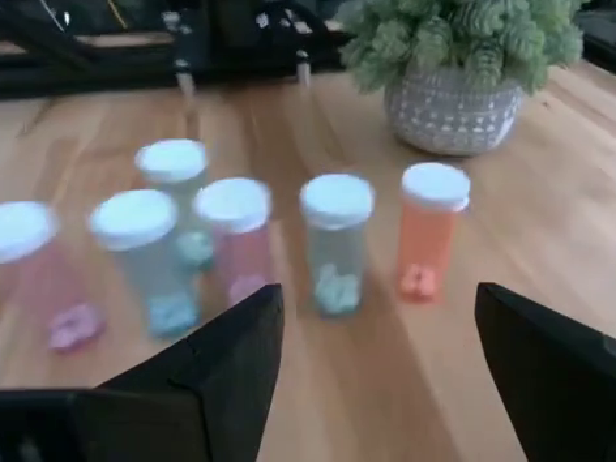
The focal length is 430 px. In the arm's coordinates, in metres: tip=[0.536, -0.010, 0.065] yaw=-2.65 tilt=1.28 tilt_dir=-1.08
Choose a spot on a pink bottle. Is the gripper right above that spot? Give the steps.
Pink bottle: pixel (5, 238)
Going straight down, the gripper lands at: (375, 432)
Gap right in the image ≈ -0.124 m
Gap up in the image ≈ 0.033 m
Image right, in the arm's axes = (cos(yaw), sin(yaw)) = (cos(-2.65), sin(-2.65)) = (-0.882, -0.472)
Image up, in the arm's axes = (-sin(yaw), cos(yaw)) = (0.472, -0.882)
Move = gap right × image right + gap up × image up = -0.124 × (-0.882, -0.472) + 0.033 × (0.472, -0.882) = (0.125, 0.029) m
Target = tip + move = (0.536, -0.010) + (0.125, 0.029) = (0.661, 0.019) m
Length of the move = √(0.125² + 0.029²) = 0.128 m
Lined up (within 0.02 m)? 0.128 ≥ 0.02, so no
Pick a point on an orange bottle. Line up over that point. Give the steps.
Orange bottle: pixel (435, 183)
Going straight down, the gripper lands at: (375, 432)
Gap right in the image ≈ 0.025 m
Gap up in the image ≈ 0.067 m
Image right, in the arm's axes = (cos(yaw), sin(yaw)) = (cos(-2.65), sin(-2.65)) = (-0.882, -0.472)
Image up, in the arm's axes = (-sin(yaw), cos(yaw)) = (0.472, -0.882)
Move = gap right × image right + gap up × image up = 0.025 × (-0.882, -0.472) + 0.067 × (0.472, -0.882) = (0.010, -0.071) m
Target = tip + move = (0.536, -0.010) + (0.010, -0.071) = (0.546, -0.081) m
Length of the move = √(0.010² + (-0.071)²) = 0.072 m
Lined up before the move (within 0.02 m)? 0.072 ≥ 0.02, so no
